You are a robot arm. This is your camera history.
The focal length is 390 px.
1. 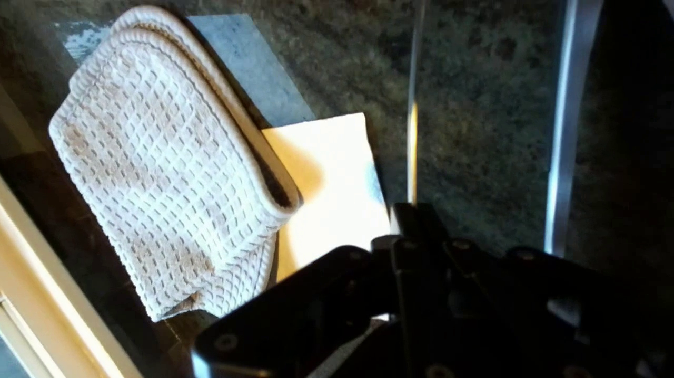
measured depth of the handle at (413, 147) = 9 in
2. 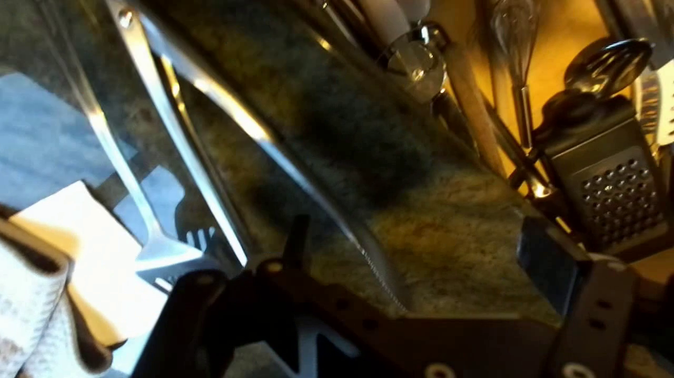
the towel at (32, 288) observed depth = 13 in
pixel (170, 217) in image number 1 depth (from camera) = 14 in
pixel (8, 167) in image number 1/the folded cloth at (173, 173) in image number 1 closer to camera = the folded cloth at (173, 173) in image number 1
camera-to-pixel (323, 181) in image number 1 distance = 11 in
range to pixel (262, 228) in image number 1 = 11 in
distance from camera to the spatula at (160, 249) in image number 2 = 13 in
